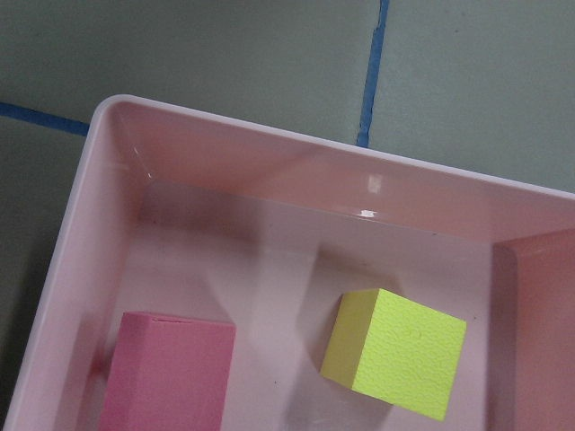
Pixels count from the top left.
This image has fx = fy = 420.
point-to-point distance the surface at (271, 115)–the surface at (243, 257): 11.8cm
the surface at (215, 192) camera distance: 31.3cm
camera depth of the surface at (533, 92): 39.1cm
the surface at (119, 45) z-depth: 32.7cm
the surface at (243, 257) distance from lens: 30.6cm
the surface at (271, 115) distance from viewpoint: 33.7cm
the surface at (91, 32) distance to camera: 32.6cm
